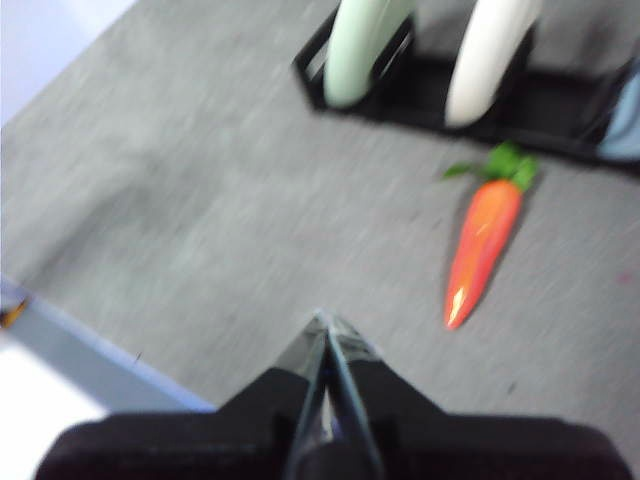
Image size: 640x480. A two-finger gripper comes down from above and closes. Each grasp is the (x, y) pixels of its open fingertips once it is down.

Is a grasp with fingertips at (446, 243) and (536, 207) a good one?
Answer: Yes

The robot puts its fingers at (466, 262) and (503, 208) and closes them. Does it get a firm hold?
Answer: No

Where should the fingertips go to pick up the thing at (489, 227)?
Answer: [[452, 229], [516, 249]]

